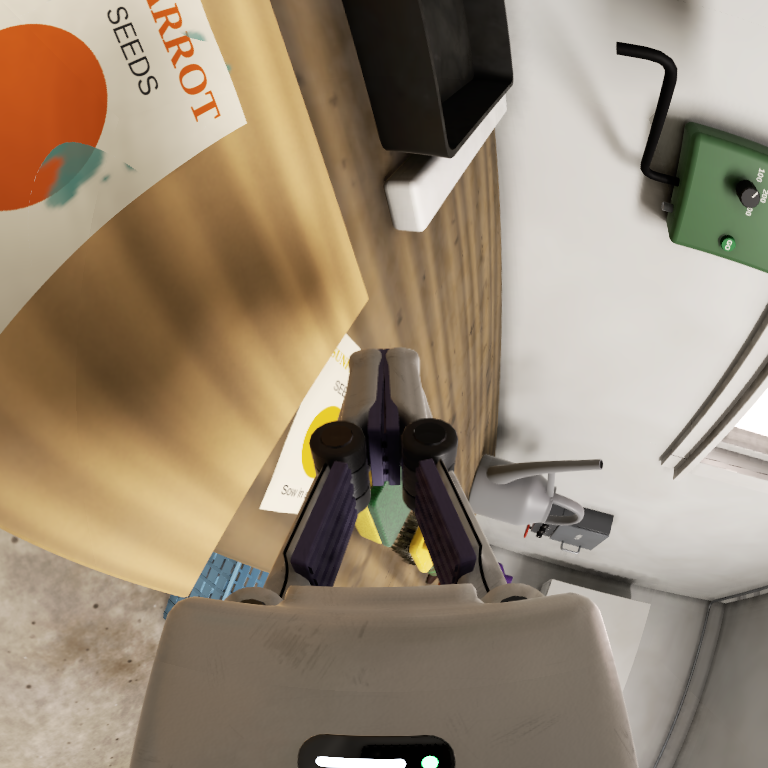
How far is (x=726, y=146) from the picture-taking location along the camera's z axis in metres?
0.25

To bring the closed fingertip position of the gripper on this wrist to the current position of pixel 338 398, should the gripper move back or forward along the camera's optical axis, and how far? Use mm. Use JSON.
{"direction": "forward", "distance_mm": 114}

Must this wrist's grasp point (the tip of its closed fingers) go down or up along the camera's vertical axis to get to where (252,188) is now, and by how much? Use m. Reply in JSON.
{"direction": "up", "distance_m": 0.074}

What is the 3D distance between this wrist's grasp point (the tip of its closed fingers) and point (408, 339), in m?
0.20

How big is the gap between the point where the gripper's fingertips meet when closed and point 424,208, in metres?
0.16

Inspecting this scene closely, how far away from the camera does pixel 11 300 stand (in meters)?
0.06

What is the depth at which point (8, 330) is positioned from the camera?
6.2 cm

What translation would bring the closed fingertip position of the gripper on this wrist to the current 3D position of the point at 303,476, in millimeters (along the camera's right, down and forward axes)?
(-50, 52, 97)

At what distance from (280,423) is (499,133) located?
494 millimetres

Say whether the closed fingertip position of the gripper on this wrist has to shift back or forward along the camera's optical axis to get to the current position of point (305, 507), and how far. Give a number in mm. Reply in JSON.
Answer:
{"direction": "back", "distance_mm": 53}

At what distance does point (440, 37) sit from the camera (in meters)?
0.24

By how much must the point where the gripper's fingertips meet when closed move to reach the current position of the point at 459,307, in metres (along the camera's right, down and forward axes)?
(0.089, -0.095, 0.316)

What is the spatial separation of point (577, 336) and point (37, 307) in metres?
0.77

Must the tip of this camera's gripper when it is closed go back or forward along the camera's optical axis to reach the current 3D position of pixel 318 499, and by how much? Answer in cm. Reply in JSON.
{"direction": "back", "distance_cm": 5.1}

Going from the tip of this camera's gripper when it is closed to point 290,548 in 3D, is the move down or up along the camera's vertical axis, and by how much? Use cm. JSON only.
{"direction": "down", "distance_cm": 2.9}

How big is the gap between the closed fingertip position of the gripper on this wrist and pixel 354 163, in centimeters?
14.8

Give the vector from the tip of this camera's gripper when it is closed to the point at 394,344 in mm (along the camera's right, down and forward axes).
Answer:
(8, -36, 175)

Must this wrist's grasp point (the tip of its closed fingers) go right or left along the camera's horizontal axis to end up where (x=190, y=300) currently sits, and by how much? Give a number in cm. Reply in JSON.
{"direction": "left", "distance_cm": 6.2}

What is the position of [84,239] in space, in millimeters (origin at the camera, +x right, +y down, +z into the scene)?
(-76, -37, 75)

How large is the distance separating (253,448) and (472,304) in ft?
1.35
